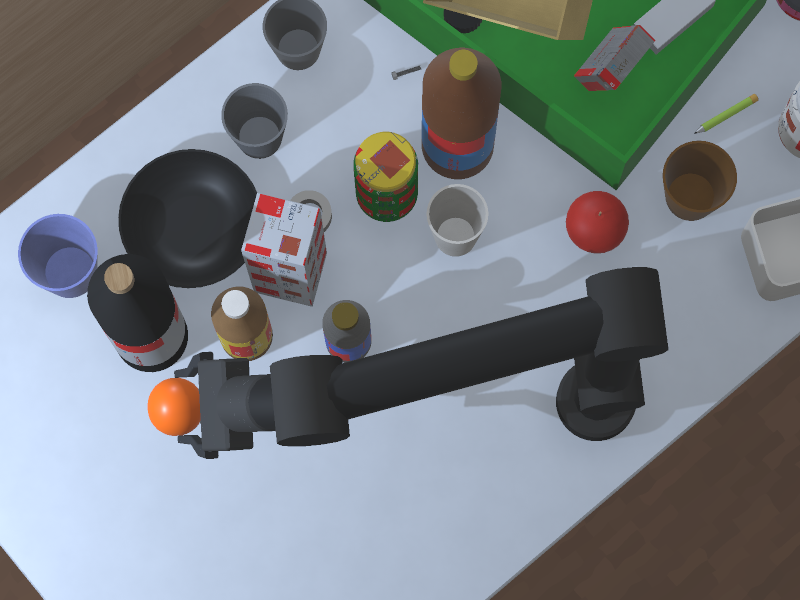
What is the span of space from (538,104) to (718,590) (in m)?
1.038

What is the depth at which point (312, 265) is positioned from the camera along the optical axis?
258.8 centimetres

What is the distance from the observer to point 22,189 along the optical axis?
3534mm

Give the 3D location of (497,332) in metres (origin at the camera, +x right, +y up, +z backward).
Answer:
(0.094, -0.031, -2.185)

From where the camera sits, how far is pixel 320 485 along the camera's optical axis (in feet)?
8.736

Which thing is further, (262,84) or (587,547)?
(587,547)

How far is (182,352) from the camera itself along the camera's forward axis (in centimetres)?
269.1

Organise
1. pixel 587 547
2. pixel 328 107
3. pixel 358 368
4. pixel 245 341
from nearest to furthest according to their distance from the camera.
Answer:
pixel 358 368 < pixel 245 341 < pixel 328 107 < pixel 587 547

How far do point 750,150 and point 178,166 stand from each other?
0.690 m

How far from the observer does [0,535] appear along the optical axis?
8.700 ft

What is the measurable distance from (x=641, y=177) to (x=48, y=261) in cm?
72.0

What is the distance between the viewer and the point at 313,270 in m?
2.614

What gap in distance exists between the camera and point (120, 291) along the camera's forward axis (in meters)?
2.400

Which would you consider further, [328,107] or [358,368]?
[328,107]

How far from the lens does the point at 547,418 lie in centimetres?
267.9

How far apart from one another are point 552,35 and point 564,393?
1.366 ft

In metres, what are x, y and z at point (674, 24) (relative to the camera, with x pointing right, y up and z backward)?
(0.333, 0.334, -2.757)

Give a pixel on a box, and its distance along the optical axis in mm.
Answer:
(672,19), 2758 mm
